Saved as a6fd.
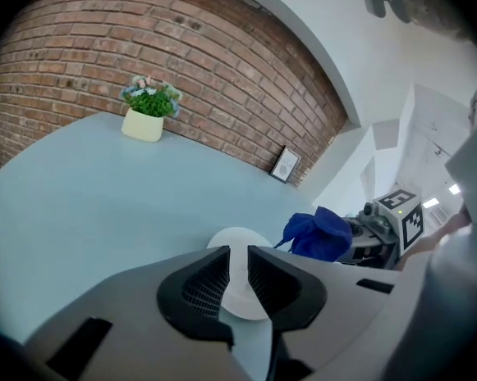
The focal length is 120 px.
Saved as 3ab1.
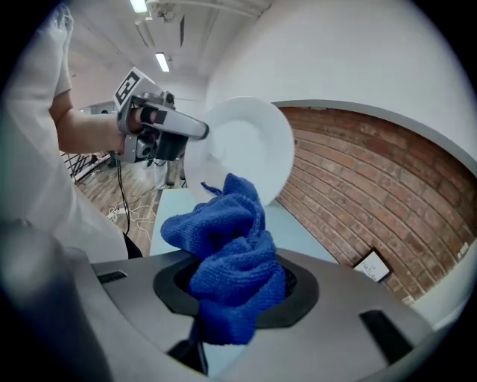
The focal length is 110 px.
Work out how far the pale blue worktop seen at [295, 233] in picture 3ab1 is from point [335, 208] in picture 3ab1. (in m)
Just about 0.250 meters.
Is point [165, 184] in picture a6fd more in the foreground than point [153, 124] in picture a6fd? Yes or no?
yes
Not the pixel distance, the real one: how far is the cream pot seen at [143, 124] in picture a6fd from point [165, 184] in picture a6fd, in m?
That's roughly 0.209 meters.
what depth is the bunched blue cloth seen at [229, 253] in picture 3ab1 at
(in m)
Approximately 0.071 meters.
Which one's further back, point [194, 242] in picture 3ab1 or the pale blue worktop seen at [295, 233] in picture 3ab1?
Looks like the pale blue worktop seen at [295, 233] in picture 3ab1.
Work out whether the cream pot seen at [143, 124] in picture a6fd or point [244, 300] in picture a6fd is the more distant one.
The cream pot seen at [143, 124] in picture a6fd lies farther out.
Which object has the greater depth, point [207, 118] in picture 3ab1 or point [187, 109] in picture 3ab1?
Point [187, 109] in picture 3ab1, by depth.
